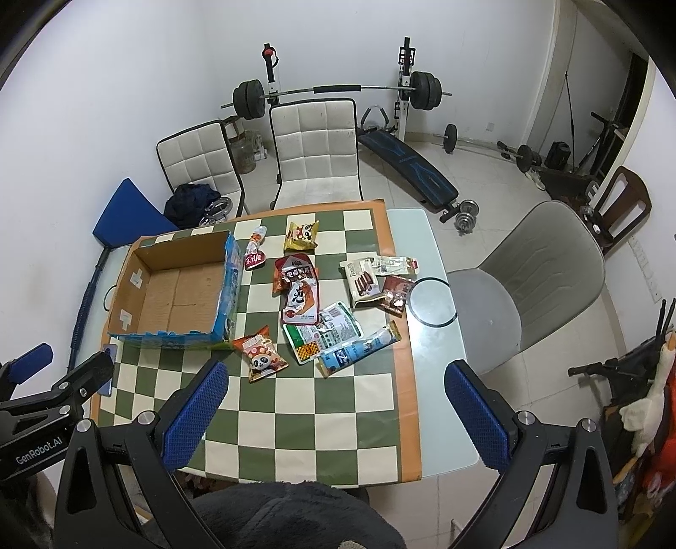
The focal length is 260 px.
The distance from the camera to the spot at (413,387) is 0.469 meters.
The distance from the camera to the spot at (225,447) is 0.420 meters.
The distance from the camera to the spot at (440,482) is 0.851 meters.
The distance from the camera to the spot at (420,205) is 1.696 meters.
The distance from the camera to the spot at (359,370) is 0.494 meters.
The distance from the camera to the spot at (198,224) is 1.136 meters.
